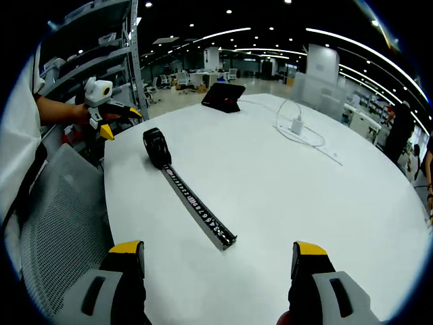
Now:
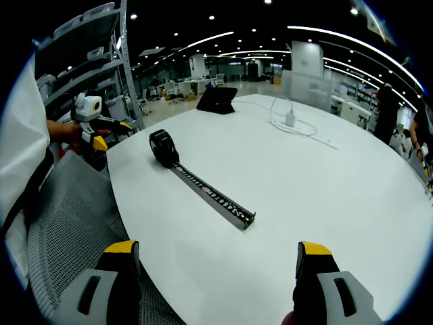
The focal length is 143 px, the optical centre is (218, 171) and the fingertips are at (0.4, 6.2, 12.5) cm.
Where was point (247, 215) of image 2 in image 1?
[228, 237]
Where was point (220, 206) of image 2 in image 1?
[203, 221]
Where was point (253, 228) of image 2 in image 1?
[233, 249]
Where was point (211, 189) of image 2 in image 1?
[197, 200]
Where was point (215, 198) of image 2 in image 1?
[199, 212]
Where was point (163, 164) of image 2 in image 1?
[154, 164]
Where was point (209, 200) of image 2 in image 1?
[193, 212]
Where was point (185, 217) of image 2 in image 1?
[166, 226]
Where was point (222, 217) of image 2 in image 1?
[204, 233]
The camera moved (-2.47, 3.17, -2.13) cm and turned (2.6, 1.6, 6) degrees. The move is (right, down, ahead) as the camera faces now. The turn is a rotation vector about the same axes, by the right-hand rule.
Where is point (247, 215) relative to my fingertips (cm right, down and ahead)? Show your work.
Match in image 1: (228, 237)
Lens distortion: small
Without the rotation = (228, 237) rotated by (-2.6, -1.6, -6) degrees = (231, 244)
Parallax in y = 244 - 215 = 29 px
Pixels from centre = 244 - 171 = 73 px
Depth = (focal length × move down - pixels from centre × move ahead) / parallax = (143 × 3.17 - 73 × (-2.13)) / 29 = (453.31 - (-155.49)) / 29 = 608.8 / 29 = 21.0 cm
Right of the camera ≈ 4.5 cm
Down from the camera ≈ 6.8 cm
Offset = (right, down, depth) - fingertips = (4.5, 6.8, 21.0) - (0.4, 6.2, 12.5) = (4.1, 0.6, 8.5) cm
Is that point where the fingertips would close? no
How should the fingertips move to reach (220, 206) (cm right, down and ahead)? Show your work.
Match in image 1: (203, 221)
Lens distortion: too large to triangulate
Estimated depth ≈ 22.8 cm
Right of the camera ≈ 0.5 cm
Down from the camera ≈ 5.6 cm
Offset = (right, down, depth) - fingertips = (0.5, 5.6, 22.8) - (0.4, 6.2, 12.5) = (0.1, -0.6, 10.3) cm
Is that point where the fingertips would close? no
